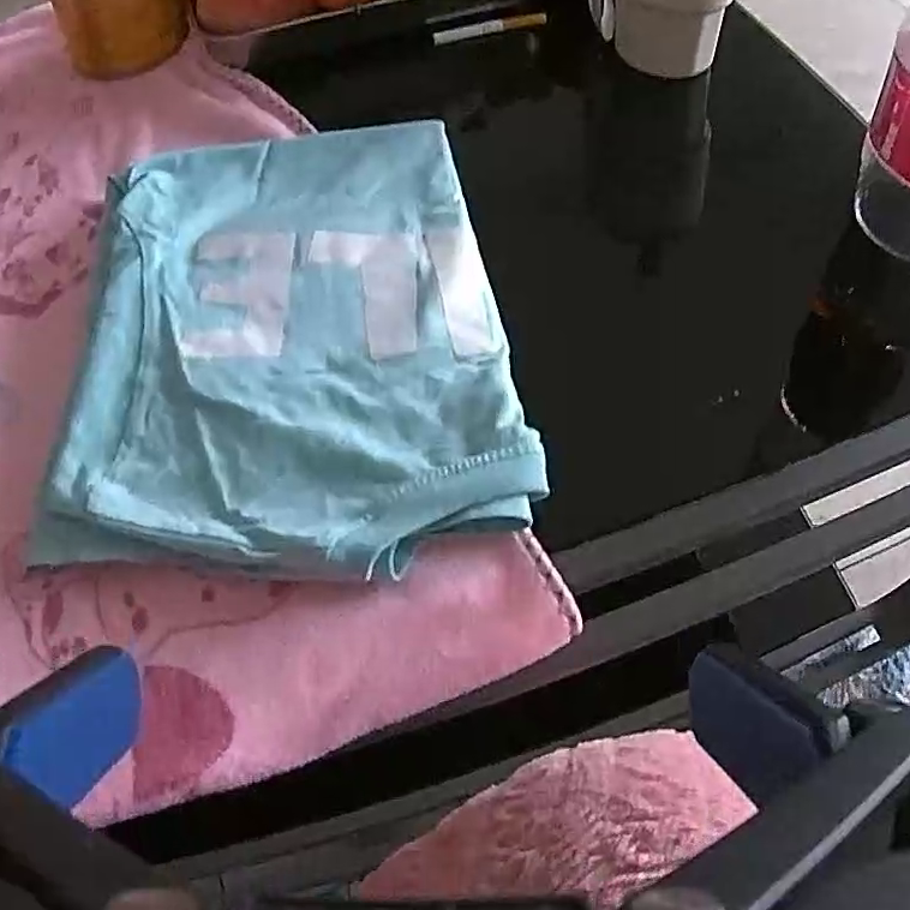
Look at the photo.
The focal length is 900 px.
Prompt: Planning a pinch grasp on the teal garment at (x=291, y=396): how wide is it? Use millimetres. Reply in plain English.
Response: That'd be about 197 millimetres.

Prompt: From this vantage point, how far off is the teal garment at (x=291, y=396)? Use millimetres. Reply in plain English.
Response: 382 millimetres or so.

